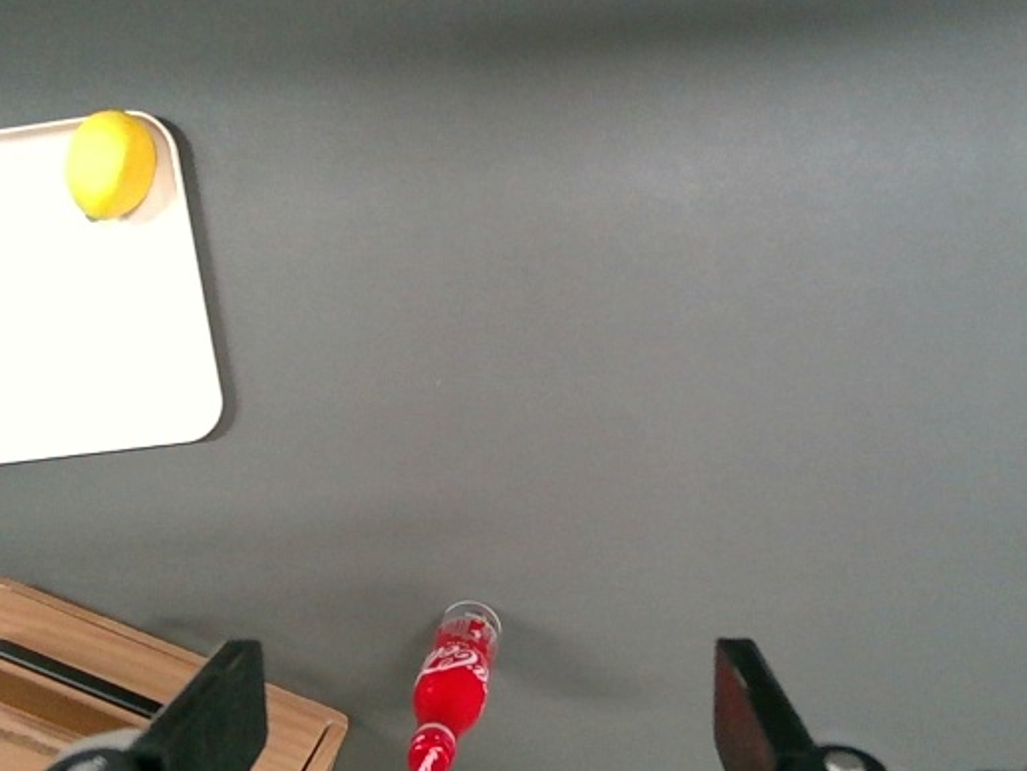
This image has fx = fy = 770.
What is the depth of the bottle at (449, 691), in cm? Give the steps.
Physical size ≈ 5.0 cm
Opposite edges: (418, 681), (484, 703)
Size in pixels = √((484 − 418)² + (703 − 681)²) = 70 px
Depth = focal length × physical size / size in pixels = 770 × 5.0 / 70 = 55.0 cm
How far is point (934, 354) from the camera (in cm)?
60.7
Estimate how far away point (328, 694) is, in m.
0.666
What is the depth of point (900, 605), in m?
0.636
